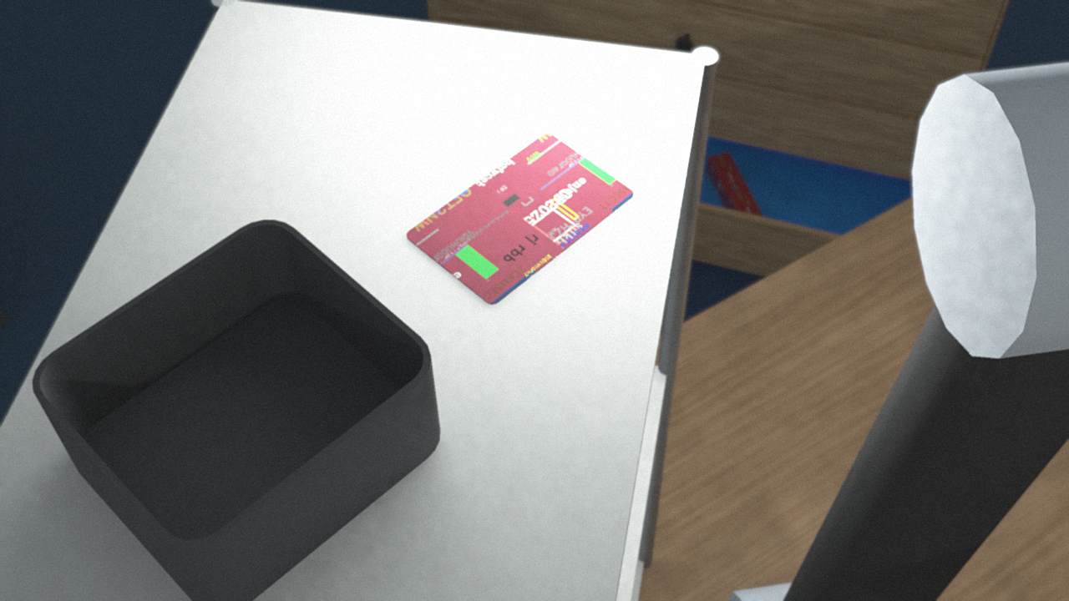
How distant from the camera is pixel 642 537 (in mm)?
983

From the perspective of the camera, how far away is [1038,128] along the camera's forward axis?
0.378m

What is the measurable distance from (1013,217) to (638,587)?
0.664 metres

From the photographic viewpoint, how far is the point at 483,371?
50.3 cm

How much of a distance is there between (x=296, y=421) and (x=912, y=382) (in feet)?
0.800

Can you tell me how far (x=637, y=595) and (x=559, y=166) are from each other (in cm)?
51.7

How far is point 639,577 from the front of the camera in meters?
1.004

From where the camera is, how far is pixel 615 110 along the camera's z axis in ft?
1.937

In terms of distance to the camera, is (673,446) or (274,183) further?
(673,446)

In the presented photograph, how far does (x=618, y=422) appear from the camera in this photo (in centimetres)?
48.8

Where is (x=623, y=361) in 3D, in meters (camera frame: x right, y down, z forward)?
(0.035, 0.023, 0.505)

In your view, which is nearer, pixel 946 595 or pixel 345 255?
pixel 345 255

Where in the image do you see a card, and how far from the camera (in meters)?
(519, 217), 0.550 meters

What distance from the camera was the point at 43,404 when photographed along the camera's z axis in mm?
438

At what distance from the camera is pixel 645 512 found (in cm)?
95.2

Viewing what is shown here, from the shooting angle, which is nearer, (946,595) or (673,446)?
(946,595)

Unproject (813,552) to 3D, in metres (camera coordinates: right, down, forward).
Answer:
(0.152, 0.137, 0.707)

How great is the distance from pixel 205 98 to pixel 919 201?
0.325 m
